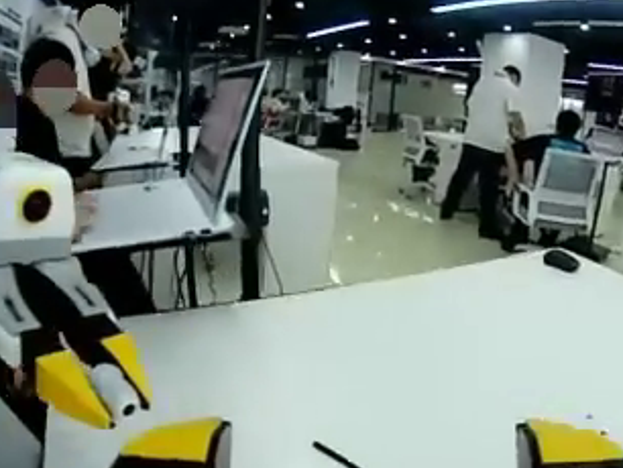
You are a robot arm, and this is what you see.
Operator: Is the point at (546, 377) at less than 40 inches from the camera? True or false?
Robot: true
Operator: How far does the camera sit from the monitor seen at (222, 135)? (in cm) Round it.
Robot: 69 centimetres
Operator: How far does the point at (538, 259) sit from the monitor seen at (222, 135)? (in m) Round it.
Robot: 0.80 metres
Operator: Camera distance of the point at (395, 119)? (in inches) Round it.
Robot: 205 inches
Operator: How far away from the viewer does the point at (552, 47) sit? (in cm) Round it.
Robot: 491 centimetres
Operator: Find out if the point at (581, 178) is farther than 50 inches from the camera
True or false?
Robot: true
